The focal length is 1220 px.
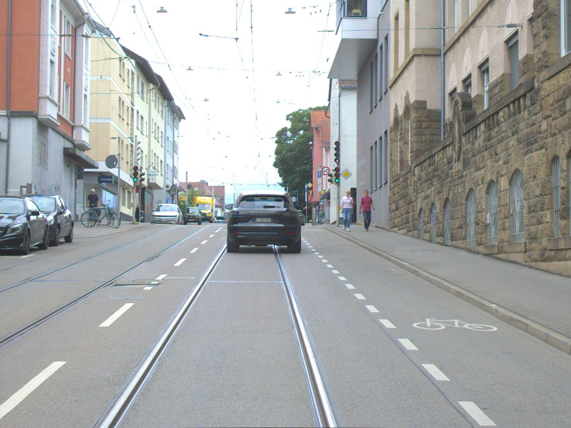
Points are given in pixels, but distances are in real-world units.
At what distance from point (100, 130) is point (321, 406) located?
57.2 meters

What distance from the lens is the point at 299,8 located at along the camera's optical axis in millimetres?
50777

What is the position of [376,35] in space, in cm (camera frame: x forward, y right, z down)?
(5581, 415, -810)

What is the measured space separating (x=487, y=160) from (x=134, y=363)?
20570 millimetres

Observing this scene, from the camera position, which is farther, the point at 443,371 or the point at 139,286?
the point at 139,286

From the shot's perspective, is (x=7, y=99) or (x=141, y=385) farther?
(x=7, y=99)

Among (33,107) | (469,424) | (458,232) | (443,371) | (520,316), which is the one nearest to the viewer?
(469,424)

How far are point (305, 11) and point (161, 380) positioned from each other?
4158 cm

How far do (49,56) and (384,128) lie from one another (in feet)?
52.5

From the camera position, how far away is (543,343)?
13382 millimetres

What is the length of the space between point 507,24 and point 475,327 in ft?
66.5

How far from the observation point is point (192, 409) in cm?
887

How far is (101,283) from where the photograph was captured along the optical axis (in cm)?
2069

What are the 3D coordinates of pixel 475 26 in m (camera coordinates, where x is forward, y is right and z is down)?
(38.22, 5.95, -5.81)

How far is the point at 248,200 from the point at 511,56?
8154mm

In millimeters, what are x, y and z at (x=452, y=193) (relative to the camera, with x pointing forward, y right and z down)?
(36228, 4940, -615)

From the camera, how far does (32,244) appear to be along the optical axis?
29019 millimetres

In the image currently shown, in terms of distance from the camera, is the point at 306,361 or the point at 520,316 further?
the point at 520,316

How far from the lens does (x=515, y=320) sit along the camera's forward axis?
15.4 metres

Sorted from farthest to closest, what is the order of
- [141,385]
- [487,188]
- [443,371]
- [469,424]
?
1. [487,188]
2. [443,371]
3. [141,385]
4. [469,424]

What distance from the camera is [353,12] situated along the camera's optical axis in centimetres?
6000

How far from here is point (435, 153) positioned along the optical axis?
39.9m

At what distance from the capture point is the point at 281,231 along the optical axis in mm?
31385
